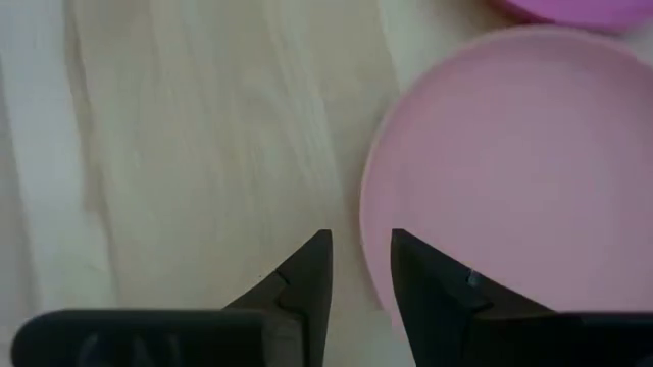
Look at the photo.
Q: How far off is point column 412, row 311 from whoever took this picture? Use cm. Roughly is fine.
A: 8cm, roughly.
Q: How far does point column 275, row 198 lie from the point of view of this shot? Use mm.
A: Point column 275, row 198 sits about 187mm away.
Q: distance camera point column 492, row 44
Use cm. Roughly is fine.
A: Around 19cm.
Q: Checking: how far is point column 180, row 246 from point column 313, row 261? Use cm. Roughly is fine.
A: The distance is about 13cm.
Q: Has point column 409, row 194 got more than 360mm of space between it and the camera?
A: no
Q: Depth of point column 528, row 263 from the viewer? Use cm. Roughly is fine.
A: 19cm or so.
